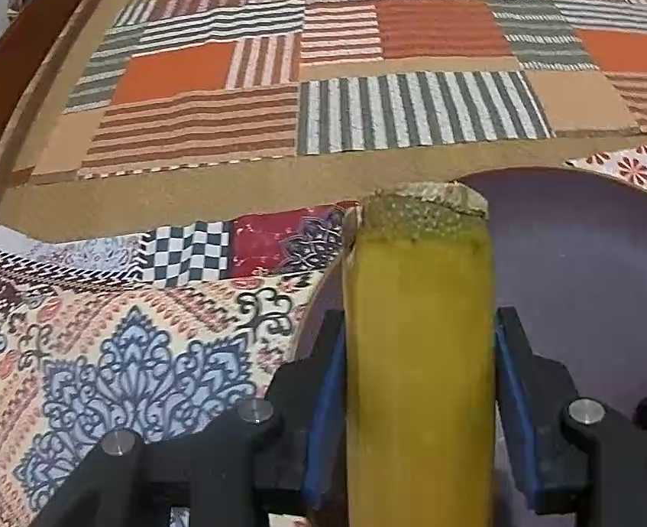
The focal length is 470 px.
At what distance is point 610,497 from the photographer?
0.054 metres

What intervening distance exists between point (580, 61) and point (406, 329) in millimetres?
628

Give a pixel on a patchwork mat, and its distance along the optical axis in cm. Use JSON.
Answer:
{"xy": [423, 47], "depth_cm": 57.4}

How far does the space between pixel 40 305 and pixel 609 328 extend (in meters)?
0.268

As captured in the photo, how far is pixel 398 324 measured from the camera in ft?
0.314

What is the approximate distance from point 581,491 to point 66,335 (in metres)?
0.218

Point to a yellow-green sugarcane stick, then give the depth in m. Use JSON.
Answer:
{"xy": [419, 399], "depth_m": 0.095}

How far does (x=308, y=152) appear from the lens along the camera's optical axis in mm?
496

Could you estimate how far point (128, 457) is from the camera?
0.242 feet

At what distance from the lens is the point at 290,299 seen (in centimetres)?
19.9

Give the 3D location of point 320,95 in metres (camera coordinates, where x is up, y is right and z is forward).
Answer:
(0.201, -0.008, 0.544)

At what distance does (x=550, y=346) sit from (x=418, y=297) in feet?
0.315

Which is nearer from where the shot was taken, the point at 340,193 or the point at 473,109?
the point at 340,193

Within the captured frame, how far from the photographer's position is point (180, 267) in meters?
0.440

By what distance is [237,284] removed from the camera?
21.1 cm

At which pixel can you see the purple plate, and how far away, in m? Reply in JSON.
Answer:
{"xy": [614, 261], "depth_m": 0.170}

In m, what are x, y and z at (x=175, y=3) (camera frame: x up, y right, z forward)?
(0.446, -0.290, 0.724)

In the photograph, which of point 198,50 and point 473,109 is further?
point 198,50

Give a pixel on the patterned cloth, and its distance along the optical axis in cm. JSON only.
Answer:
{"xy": [79, 369], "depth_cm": 19.4}

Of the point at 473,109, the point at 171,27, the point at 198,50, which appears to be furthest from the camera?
the point at 171,27

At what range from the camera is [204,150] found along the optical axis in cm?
51.7
